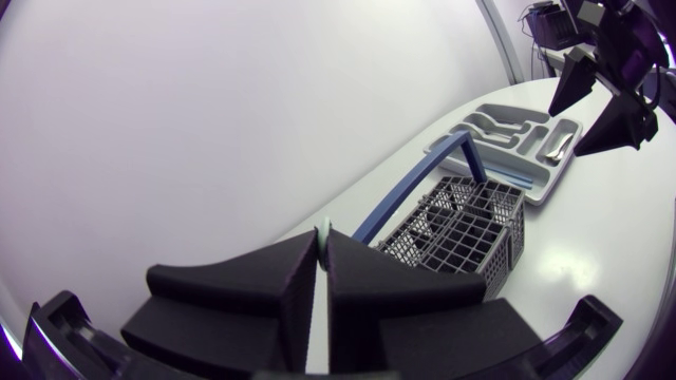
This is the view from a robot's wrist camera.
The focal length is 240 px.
Which has more distance from the camera: the spot at pixel 387,36 or the basket at 458,221? Answer: The spot at pixel 387,36.
100 mm — is the spot at pixel 421,223 closer than that to the camera? Return a boolean. Answer: False
Find the distance between the spot at pixel 485,238 and the camera. Answer: 220 mm.
Please report the distance between the lens and the spot at pixel 209,252. Answer: 708 mm.
